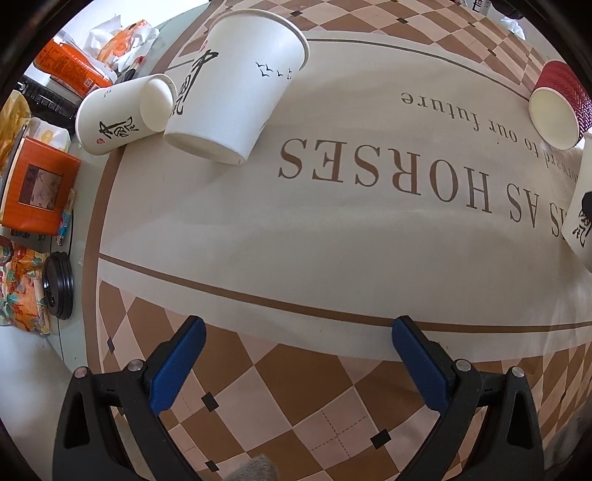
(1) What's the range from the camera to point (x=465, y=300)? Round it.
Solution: 11 centimetres
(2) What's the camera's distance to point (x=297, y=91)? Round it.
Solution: 14 centimetres
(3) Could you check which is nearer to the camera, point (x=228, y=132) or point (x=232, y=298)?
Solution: point (x=228, y=132)
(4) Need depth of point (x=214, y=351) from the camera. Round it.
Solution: 13 centimetres
